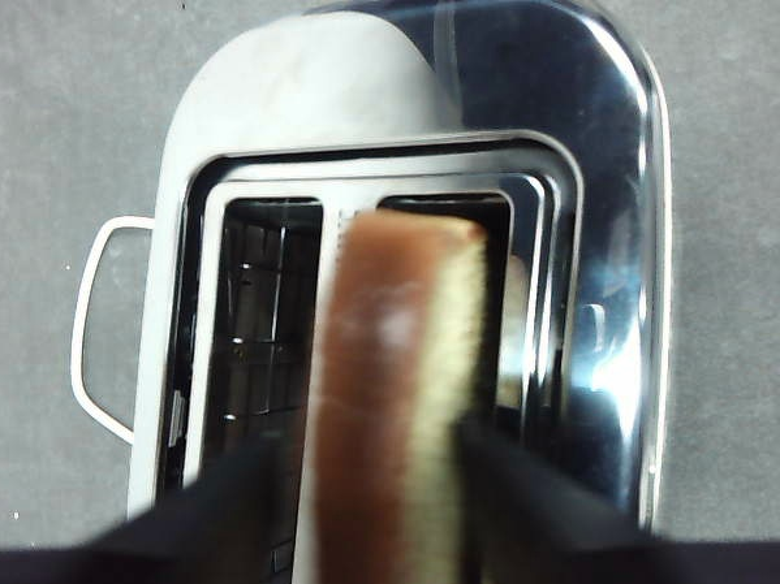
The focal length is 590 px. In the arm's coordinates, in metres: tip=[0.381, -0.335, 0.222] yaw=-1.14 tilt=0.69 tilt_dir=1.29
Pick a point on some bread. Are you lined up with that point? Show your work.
Bread: at (396, 390)
Where the gripper would land if it went straight down: (372, 432)
Offset right in the image ≈ 0.006 m
Offset up in the image ≈ 0.009 m
Image right, in the arm's axes = (cos(yaw), sin(yaw)) = (cos(-1.14), sin(-1.14)) = (0.418, -0.909)
Image up, in the arm's axes = (-sin(yaw), cos(yaw)) = (0.909, 0.418)
Move = offset right × image right + offset up × image up = 0.006 × (0.418, -0.909) + 0.009 × (0.909, 0.418) = (0.011, -0.002) m
New position = tip + move = (0.381, -0.335) + (0.011, -0.002) = (0.392, -0.337) m
Distance to move = √(0.011² + (-0.002)²) = 0.011 m
Lined up (within 0.02 m)? 0.011 < 0.02, so yes
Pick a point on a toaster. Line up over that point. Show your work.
Toaster: at (623, 260)
Where the gripper would land if it went straight down: (372, 432)
Offset right in the image ≈ 0.050 m
Offset up in the image ≈ 0.037 m
Image right, in the arm's axes = (cos(yaw), sin(yaw)) = (cos(-1.14), sin(-1.14)) = (0.418, -0.909)
Image up, in the arm's axes = (-sin(yaw), cos(yaw)) = (0.909, 0.418)
Move = offset right × image right + offset up × image up = 0.050 × (0.418, -0.909) + 0.037 × (0.909, 0.418) = (0.055, -0.030) m
New position = tip + move = (0.381, -0.335) + (0.055, -0.030) = (0.436, -0.365) m
Distance to move = √(0.055² + (-0.030)²) = 0.063 m
Lined up before the move (within 0.02 m)? 0.063 ≥ 0.02, so no
